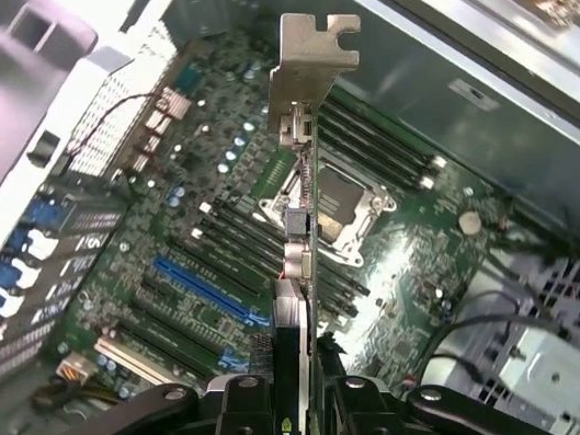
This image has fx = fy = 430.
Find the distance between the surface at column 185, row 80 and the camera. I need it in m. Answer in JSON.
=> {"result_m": 0.356}
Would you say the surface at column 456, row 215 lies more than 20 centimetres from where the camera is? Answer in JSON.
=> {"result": true}
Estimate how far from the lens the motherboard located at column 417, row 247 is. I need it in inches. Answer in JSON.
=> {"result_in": 14.9}
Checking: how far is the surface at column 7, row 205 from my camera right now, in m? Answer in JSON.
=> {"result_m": 0.209}
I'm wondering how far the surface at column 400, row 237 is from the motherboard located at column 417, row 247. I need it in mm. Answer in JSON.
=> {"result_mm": 17}
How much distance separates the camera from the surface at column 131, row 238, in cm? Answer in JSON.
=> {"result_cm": 36.1}
